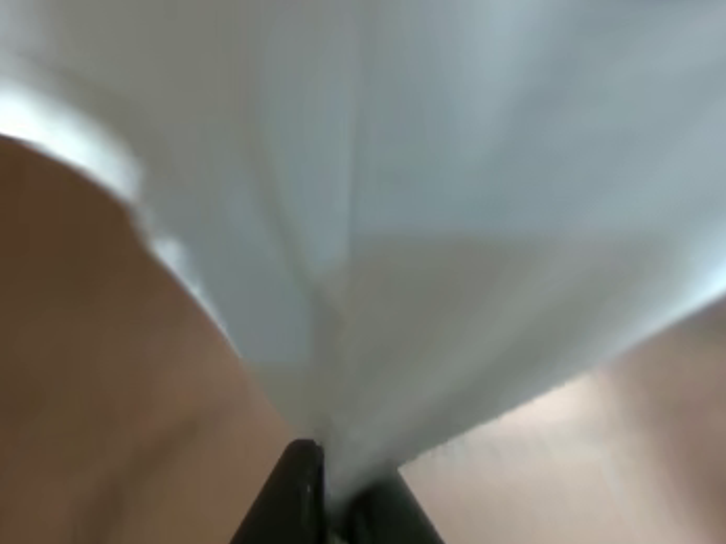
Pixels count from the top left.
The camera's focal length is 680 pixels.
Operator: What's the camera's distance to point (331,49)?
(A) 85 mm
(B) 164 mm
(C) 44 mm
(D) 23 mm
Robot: B
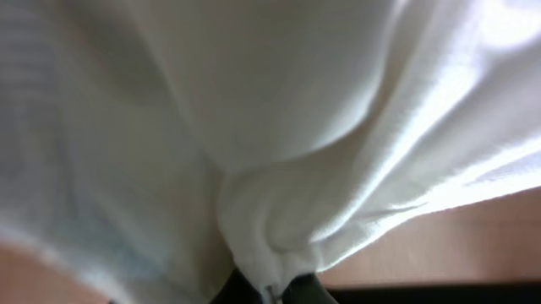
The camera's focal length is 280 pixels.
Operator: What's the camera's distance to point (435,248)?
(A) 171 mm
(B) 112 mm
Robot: A
